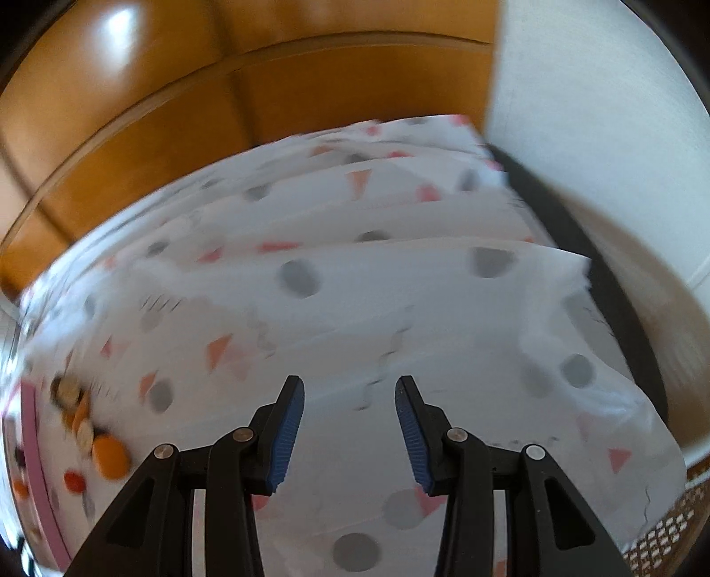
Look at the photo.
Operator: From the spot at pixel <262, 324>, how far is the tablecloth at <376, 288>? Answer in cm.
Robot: 9.7 centimetres
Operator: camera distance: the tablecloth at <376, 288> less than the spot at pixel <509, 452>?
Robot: No
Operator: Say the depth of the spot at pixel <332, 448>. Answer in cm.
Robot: 16.7 centimetres
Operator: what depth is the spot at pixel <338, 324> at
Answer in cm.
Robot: 20.6 centimetres
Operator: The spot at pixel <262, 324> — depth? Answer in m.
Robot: 0.216 metres
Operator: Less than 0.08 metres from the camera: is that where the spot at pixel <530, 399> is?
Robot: No
